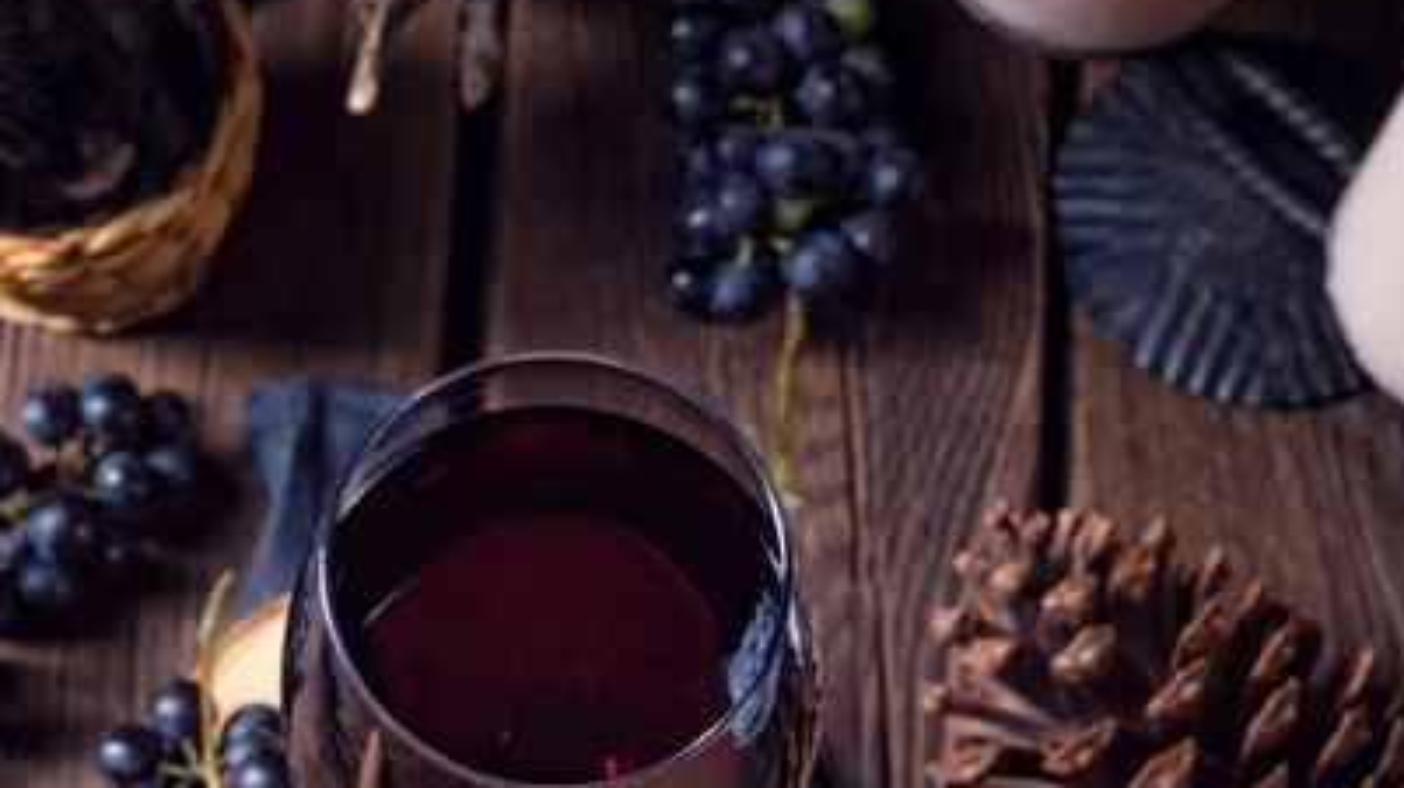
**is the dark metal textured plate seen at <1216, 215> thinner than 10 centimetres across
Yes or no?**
yes

